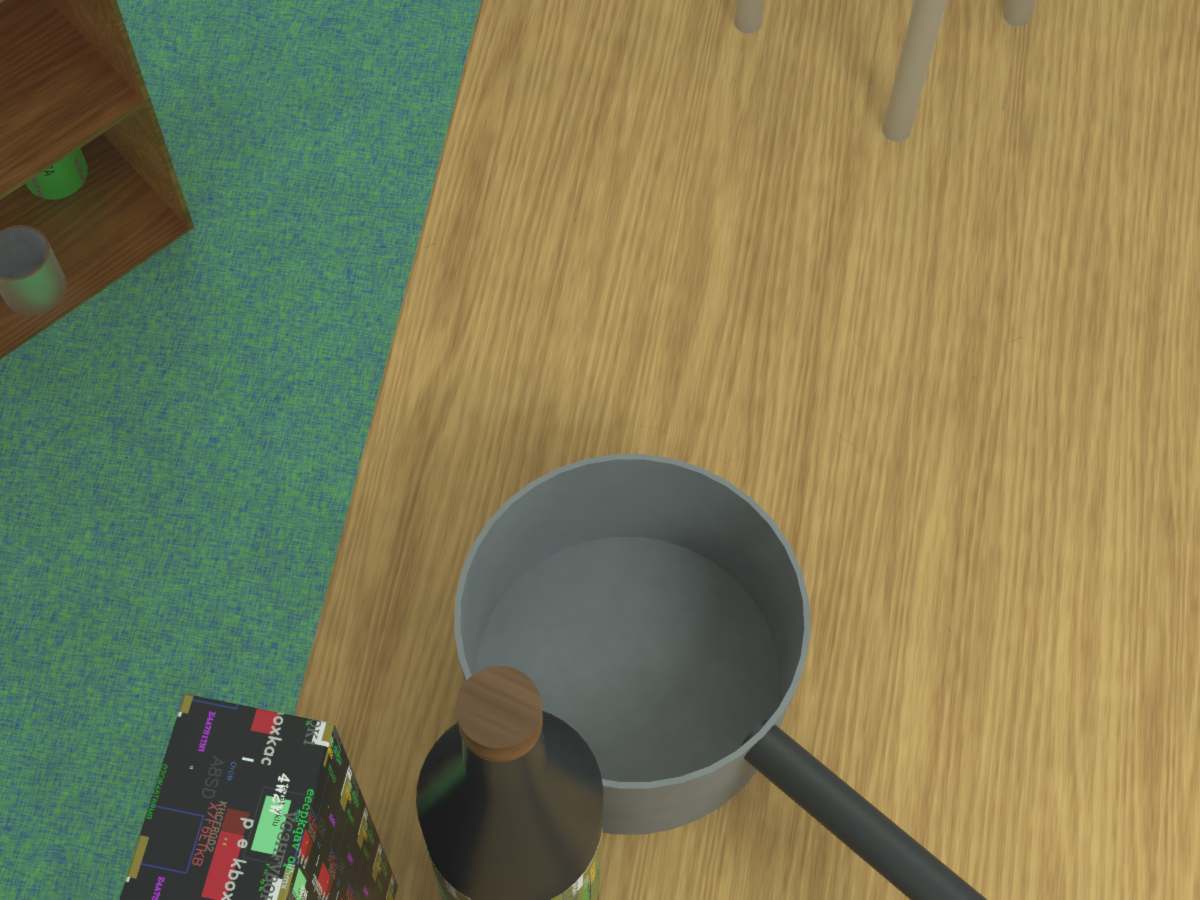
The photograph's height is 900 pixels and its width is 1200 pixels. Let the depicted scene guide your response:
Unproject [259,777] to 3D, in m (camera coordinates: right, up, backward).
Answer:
(-0.123, -0.118, -0.667)

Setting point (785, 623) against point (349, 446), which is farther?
point (349, 446)

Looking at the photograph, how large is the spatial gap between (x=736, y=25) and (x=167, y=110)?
1.25m

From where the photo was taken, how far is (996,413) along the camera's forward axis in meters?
1.03

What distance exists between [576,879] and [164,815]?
7.32 inches

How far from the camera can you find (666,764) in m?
0.94

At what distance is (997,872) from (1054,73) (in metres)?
0.50

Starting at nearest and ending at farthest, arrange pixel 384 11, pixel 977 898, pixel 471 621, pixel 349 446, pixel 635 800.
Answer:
pixel 977 898 → pixel 635 800 → pixel 471 621 → pixel 349 446 → pixel 384 11

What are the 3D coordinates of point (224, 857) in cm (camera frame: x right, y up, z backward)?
(-13.3, -14.5, -65.5)

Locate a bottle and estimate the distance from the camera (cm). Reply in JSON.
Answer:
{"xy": [511, 798], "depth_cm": 69.3}

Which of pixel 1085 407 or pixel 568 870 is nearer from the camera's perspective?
pixel 568 870

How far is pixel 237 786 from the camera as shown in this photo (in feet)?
2.19

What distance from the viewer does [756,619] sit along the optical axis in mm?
975

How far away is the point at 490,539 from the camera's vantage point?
0.91m

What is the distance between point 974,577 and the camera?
0.99 m

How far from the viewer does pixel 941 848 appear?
927 millimetres

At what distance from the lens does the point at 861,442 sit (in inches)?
40.40

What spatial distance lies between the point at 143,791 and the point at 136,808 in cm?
1.8
